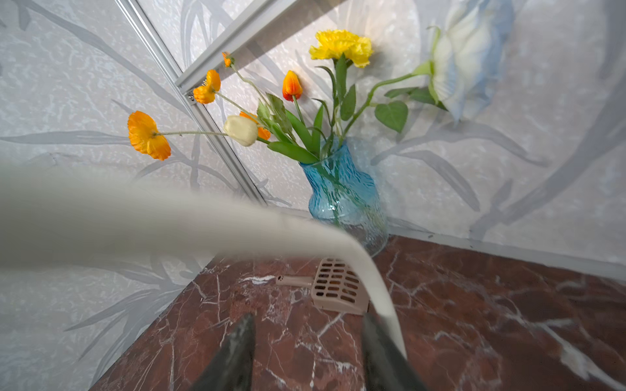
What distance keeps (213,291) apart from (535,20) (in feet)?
2.12

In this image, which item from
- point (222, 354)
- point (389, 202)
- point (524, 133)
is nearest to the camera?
point (222, 354)

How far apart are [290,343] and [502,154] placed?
38.5 cm

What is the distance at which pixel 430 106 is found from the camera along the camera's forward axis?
0.28 metres

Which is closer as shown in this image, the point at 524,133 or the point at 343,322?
the point at 524,133

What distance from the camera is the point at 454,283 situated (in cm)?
30.8

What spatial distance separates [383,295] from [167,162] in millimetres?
645

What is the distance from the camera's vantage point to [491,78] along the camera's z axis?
0.573 ft

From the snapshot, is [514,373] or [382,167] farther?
[382,167]

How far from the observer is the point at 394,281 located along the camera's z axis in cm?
34.9

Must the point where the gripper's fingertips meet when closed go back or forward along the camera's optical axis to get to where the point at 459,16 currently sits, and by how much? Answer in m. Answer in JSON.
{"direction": "forward", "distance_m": 0.087}

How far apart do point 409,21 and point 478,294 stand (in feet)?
1.06

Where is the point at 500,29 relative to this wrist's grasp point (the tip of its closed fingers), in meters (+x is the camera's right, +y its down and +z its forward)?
(0.149, -0.170, 0.072)

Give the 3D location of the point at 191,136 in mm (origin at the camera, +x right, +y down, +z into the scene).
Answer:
(-321, -159, 617)

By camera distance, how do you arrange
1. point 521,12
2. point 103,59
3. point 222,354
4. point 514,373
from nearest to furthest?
point 222,354, point 521,12, point 514,373, point 103,59

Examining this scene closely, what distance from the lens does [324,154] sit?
0.33 m

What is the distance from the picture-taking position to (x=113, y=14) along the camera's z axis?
1.598 feet

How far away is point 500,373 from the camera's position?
0.23m

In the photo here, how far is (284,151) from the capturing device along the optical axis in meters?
0.32

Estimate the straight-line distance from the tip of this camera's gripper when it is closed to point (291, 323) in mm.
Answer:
318

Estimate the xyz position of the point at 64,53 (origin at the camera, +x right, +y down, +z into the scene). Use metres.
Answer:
(-0.489, -0.271, 0.444)

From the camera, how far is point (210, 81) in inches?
14.18

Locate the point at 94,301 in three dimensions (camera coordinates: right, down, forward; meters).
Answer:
(-0.483, 0.223, 0.500)

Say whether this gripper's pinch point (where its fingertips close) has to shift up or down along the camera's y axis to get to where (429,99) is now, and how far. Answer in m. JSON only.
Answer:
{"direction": "up", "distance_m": 0.142}

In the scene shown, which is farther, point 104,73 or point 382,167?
point 104,73

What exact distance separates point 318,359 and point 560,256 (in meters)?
0.34

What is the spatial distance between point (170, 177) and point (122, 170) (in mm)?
100
